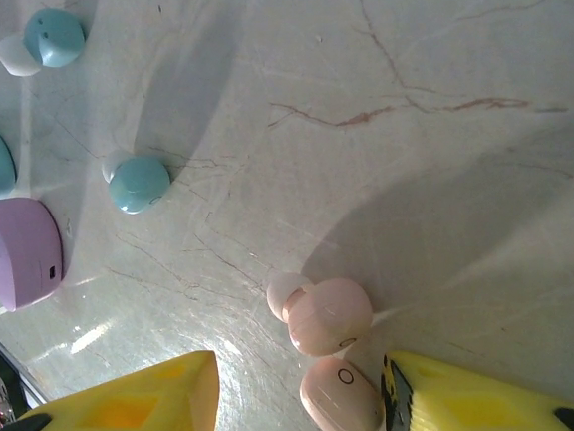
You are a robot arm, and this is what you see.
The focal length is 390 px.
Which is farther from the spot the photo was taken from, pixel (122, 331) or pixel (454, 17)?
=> pixel (122, 331)
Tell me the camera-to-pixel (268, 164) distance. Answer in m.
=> 0.10 m
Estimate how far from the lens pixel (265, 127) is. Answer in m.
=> 0.09 m
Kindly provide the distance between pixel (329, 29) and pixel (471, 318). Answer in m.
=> 0.06 m
